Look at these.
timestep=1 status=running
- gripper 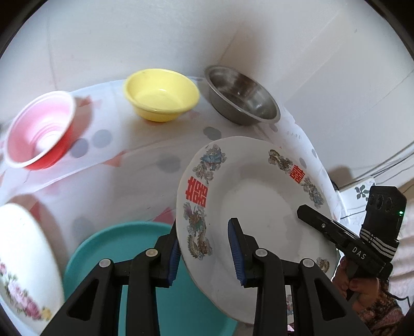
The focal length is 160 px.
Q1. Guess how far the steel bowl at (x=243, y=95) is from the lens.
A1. ~0.357 metres

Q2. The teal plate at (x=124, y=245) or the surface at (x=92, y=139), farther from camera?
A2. the surface at (x=92, y=139)

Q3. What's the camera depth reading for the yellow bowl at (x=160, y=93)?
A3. ~0.254 metres

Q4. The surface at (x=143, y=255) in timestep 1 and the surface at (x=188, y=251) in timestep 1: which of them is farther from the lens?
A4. the surface at (x=188, y=251) in timestep 1

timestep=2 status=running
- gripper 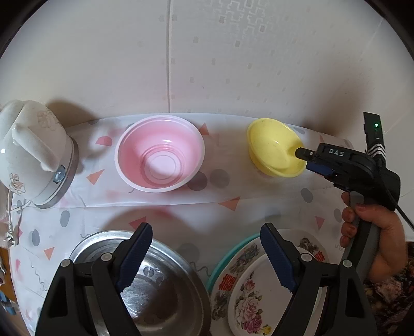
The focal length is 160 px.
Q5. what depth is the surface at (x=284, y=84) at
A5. ~0.240 metres

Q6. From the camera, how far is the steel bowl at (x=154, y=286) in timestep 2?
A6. ~0.163 metres

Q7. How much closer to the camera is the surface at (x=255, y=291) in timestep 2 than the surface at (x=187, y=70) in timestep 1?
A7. 0.166 metres

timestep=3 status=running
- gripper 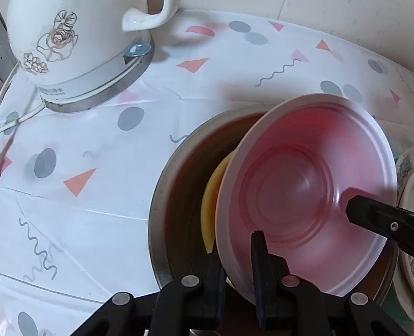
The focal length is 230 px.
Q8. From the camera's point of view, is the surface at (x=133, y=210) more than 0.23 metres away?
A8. nope

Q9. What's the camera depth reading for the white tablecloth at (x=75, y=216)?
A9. ~0.164 metres

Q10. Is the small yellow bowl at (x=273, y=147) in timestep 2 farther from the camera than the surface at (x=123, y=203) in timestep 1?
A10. yep

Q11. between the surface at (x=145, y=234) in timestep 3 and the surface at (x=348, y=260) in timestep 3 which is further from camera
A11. the surface at (x=145, y=234) in timestep 3

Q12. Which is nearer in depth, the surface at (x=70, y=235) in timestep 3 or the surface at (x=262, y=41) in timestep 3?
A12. the surface at (x=70, y=235) in timestep 3

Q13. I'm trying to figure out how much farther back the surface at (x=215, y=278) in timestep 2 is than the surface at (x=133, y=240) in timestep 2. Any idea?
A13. ~0.072 metres

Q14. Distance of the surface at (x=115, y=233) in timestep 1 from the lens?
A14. ~0.138 metres

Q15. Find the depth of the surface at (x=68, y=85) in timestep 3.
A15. ~0.171 metres

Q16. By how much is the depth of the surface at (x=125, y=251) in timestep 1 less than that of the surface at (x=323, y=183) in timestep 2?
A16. 0.126 metres

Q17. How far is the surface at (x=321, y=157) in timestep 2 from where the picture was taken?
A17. ~0.161 metres

